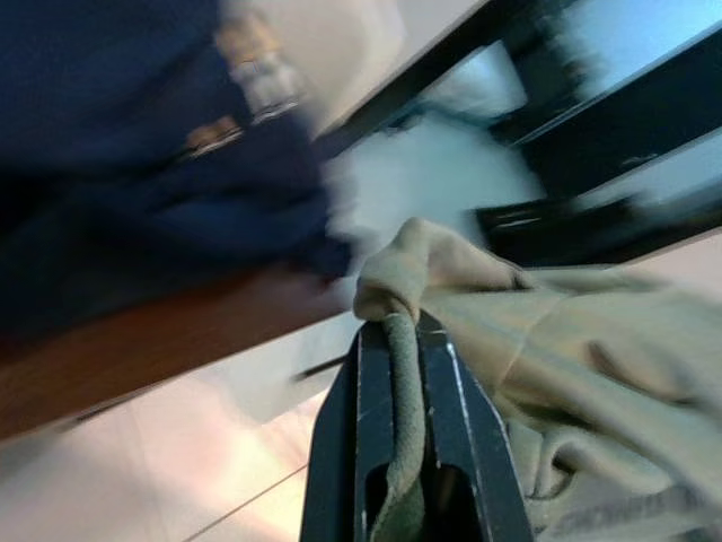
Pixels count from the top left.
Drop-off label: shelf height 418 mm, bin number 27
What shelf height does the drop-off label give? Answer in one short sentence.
The label gives a shelf height of 418 mm.
Is the point at x=633, y=391 in excess of 6 centimeters from the lens? Return a boolean.
True
What's the straight distance from the point at x=530, y=383 over to the point at x=633, y=391? Give it in centimetres. Round it. Number only.
3
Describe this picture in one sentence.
A gripper holds a bunched-up beige cloth above a pale tiled floor, with a blurry dark blue shape and other indistinct things in the background.
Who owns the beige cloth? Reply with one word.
Unknown
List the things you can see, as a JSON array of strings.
["beige cloth", "black gripper fingers", "pale tiled floor", "dark blue fabric", "brown surface"]
